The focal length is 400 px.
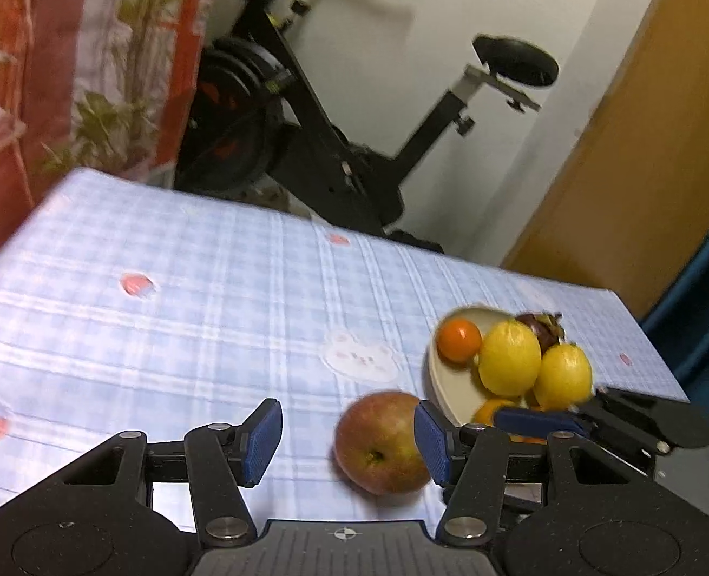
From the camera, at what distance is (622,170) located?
21.45 inches

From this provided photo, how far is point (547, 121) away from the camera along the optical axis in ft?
3.310

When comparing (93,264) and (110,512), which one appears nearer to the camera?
(110,512)

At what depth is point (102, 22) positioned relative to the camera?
1.713 feet

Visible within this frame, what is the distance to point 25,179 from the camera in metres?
0.545

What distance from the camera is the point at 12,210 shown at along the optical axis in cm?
54.1

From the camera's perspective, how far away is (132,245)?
1.015 feet

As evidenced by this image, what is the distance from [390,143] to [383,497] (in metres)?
1.171

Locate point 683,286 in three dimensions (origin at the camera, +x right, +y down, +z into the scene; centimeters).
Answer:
(63.0, -1.3, 58.5)

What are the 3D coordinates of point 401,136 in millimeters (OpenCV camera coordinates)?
(148, -478, 1210)

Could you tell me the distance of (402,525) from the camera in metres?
0.059

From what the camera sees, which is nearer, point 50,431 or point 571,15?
point 50,431

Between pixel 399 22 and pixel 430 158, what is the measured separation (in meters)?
0.447

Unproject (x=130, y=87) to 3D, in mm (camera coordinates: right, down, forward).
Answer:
(-474, -439, 695)

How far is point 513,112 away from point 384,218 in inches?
20.98

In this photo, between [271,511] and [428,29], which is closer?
[271,511]

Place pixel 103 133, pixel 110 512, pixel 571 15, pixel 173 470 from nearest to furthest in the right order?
pixel 110 512, pixel 173 470, pixel 103 133, pixel 571 15

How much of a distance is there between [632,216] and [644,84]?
0.234m

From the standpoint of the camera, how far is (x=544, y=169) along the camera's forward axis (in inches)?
37.67

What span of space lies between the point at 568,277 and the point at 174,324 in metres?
0.666

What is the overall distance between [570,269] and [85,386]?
2.396ft

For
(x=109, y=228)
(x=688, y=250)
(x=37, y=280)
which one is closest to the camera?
(x=37, y=280)

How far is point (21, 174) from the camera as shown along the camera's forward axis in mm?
530
